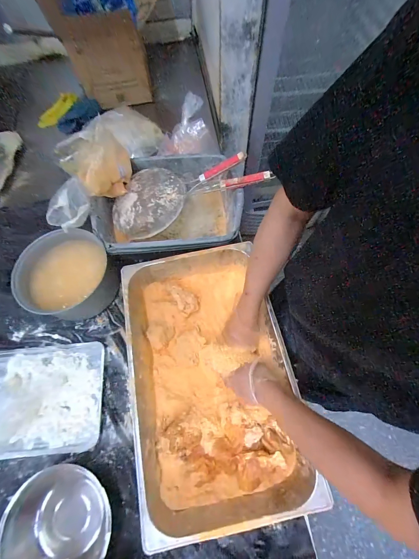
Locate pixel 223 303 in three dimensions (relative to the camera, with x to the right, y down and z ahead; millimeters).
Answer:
(41, 68, 714)

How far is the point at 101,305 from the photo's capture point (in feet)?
2.29

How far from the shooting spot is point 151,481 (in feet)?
1.58

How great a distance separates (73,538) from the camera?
20.65 inches

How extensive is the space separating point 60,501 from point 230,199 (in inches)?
34.04

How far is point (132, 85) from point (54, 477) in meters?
1.29

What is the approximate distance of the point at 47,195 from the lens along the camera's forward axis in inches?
33.60

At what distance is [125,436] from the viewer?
0.59 meters

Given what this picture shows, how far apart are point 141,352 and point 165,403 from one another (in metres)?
0.13

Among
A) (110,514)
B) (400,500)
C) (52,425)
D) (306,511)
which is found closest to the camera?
(400,500)

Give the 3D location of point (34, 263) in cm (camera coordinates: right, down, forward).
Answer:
(-43.9, -4.0, 62.7)

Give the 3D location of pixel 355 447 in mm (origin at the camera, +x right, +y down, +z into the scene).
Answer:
(204, 234, 348)

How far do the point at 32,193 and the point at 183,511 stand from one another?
3.326 ft

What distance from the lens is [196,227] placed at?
2.587 ft

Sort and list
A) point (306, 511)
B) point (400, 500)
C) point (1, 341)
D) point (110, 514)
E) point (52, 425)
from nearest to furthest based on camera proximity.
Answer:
1. point (400, 500)
2. point (306, 511)
3. point (110, 514)
4. point (52, 425)
5. point (1, 341)

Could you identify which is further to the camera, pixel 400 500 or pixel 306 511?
pixel 306 511

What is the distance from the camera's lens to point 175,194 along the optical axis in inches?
26.42

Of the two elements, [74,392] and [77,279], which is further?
[77,279]

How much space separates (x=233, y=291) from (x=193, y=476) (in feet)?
1.43

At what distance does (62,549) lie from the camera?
511mm

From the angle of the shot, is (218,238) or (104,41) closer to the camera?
(218,238)

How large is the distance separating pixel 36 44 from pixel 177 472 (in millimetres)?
1640

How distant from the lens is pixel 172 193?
26.29 inches
